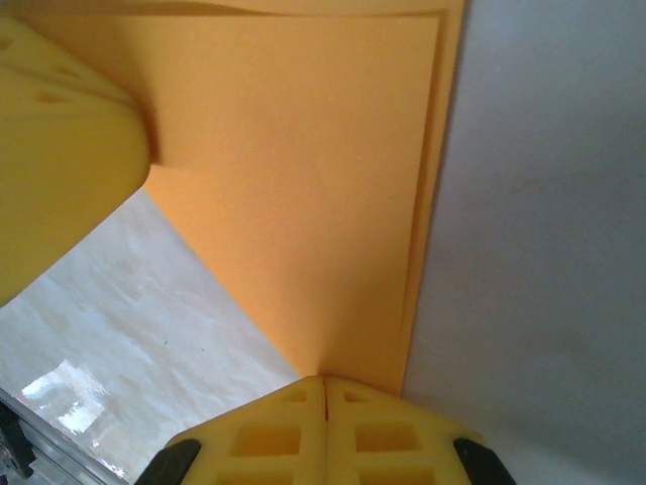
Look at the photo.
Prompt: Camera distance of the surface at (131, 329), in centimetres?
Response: about 12.8 cm

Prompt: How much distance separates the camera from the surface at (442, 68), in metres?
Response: about 0.052 m

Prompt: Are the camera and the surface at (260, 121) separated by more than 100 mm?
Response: nope

